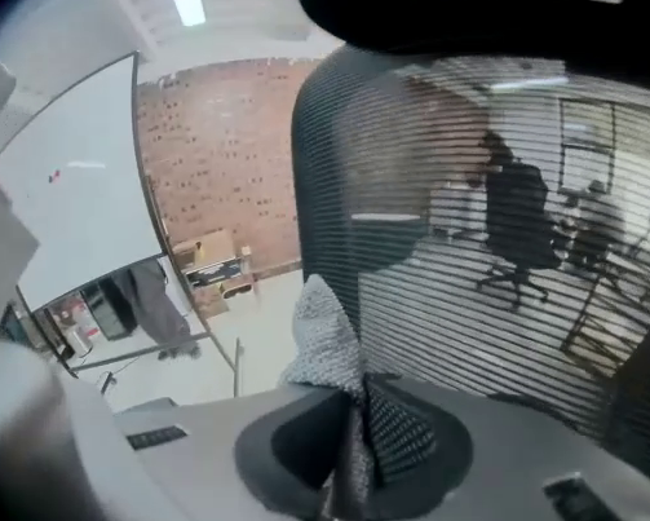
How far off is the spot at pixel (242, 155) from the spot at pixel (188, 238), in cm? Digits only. 102.6
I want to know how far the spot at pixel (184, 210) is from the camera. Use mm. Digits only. 1847
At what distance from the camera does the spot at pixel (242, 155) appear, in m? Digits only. 1.867
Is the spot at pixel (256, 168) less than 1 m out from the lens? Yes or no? No
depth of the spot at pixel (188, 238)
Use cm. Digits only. 195.0
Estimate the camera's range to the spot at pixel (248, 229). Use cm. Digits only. 212.6
